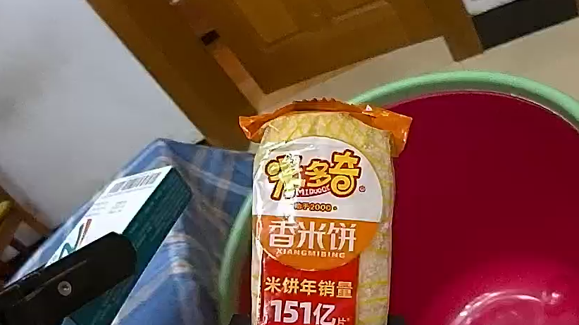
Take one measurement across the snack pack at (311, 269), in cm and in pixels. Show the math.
Physical span ≈ 3.6 cm
Opposite edges: (252, 270), (390, 268)
Span in the image = √((390 − 252)² + (270 − 268)²) = 138 px
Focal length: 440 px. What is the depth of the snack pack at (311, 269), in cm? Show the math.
Distance = focal length × physical span / span in the image = 440 × 3.6 / 138 = 11.5 cm
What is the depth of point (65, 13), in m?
1.149
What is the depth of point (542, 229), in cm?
32.9
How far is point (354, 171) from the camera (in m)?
0.117
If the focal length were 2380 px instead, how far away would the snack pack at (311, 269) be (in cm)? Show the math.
Distance = focal length × physical span / span in the image = 2380 × 3.6 / 138 = 62.1 cm
